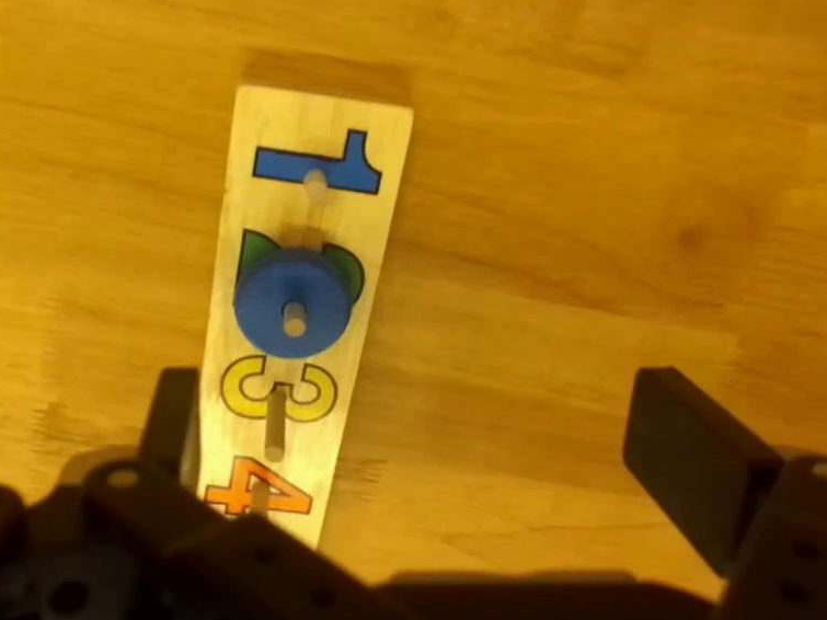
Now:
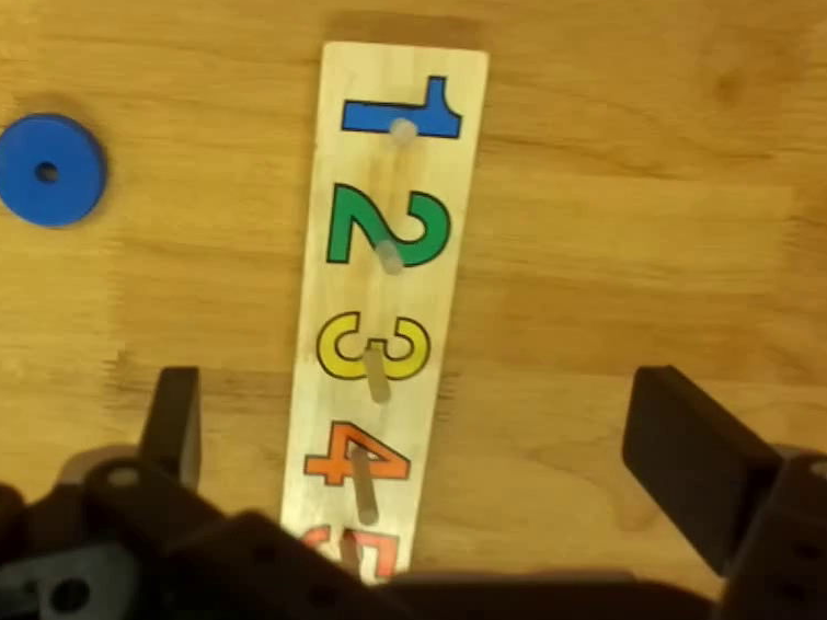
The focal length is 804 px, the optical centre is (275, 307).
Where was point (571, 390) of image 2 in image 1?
[491, 489]
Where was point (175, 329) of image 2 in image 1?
[109, 390]
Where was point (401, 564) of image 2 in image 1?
hidden
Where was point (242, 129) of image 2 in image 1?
[195, 214]
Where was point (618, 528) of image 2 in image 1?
hidden
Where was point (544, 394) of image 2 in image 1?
[465, 490]
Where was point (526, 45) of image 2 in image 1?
[496, 172]
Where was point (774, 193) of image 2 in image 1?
[717, 340]
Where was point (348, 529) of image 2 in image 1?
hidden
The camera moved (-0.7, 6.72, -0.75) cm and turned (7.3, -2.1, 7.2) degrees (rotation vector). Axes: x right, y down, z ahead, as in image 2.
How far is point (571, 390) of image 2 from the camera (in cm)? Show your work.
Match in image 1: (491, 489)
Lens distortion: small
With the camera's turn undone = (491, 489) rotated by (-7.3, 2.1, -7.2) degrees = (560, 571)
Shift in y = 571 − 390 = 181 px
Pixels from centre = 571 − 307 = 264 px
Depth = (focal length × move down − pixels from centre × move ahead) / shift = (804 × 6.72 − 264 × (-0.75)) / 181 = (5402.88 − (-198)) / 181 = 5600.88 / 181 = 30.9 cm
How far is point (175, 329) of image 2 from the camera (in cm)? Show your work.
Match in image 1: (109, 390)
Lens distortion: small
With the camera's turn undone = (109, 390) rotated by (-7.3, 2.1, -7.2) degrees = (154, 513)
Shift in y = 513 − 329 = 184 px
Pixels from centre = 513 − 307 = 206 px
Depth = (focal length × move down − pixels from centre × move ahead) / shift = (804 × 6.72 − 206 × (-0.75)) / 184 = (5402.88 − (-154.5)) / 184 = 5557.38 / 184 = 30.2 cm
